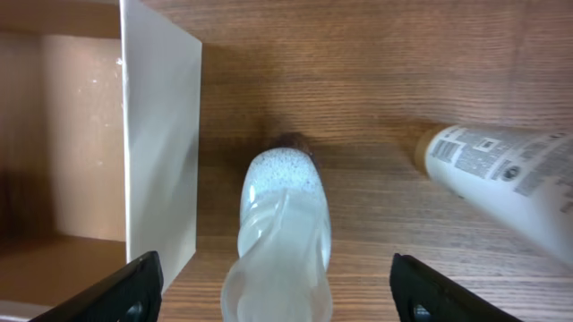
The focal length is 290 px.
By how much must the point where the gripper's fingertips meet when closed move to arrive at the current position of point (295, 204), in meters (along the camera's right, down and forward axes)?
(0.005, -0.016, 0.031)

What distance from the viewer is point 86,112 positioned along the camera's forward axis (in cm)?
25.0

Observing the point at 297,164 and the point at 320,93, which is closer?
the point at 297,164

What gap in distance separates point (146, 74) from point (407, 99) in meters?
0.189

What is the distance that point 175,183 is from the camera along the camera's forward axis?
0.680 ft

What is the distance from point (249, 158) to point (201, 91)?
68mm

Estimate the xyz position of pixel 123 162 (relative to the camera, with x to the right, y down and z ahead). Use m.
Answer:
(-0.142, 0.002, 0.255)

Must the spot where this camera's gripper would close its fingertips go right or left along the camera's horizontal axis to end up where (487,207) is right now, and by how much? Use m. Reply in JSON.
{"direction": "right", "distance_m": 0.102}

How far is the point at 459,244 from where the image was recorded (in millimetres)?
250

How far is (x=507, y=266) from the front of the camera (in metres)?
0.250

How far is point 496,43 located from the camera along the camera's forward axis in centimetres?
22.1

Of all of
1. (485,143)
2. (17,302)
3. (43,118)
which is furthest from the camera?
(43,118)

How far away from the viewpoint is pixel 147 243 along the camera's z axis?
17.2 centimetres

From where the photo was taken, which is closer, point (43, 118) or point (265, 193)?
point (265, 193)

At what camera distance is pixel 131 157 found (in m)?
0.147

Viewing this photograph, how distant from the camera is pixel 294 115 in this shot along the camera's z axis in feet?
0.788

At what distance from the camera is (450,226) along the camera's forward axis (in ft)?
0.813

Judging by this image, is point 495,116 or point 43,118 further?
point 43,118

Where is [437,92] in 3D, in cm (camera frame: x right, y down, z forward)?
(12.2, -5.4, 23.0)

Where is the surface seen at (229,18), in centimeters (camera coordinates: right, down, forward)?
(-4.3, -11.3, 23.0)

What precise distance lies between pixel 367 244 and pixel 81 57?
293mm

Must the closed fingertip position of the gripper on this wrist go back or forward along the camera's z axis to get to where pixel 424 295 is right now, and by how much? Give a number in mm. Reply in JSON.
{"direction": "back", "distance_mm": 20}

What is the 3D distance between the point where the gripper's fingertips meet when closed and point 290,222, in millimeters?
23

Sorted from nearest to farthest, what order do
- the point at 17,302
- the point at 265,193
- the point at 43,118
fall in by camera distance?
1. the point at 265,193
2. the point at 17,302
3. the point at 43,118

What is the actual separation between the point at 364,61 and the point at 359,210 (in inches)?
4.87

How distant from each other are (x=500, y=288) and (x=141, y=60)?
0.329 metres

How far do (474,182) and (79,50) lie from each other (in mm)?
304
